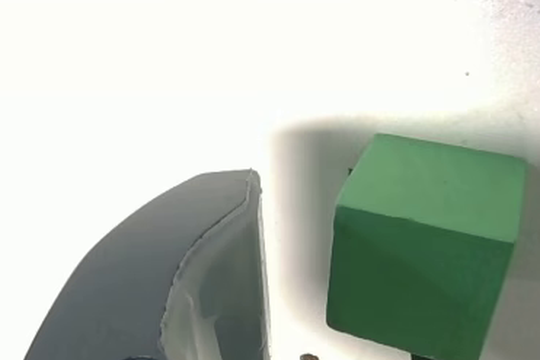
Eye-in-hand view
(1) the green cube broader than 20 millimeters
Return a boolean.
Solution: True
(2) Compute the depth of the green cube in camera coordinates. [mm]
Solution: 127
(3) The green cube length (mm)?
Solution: 54
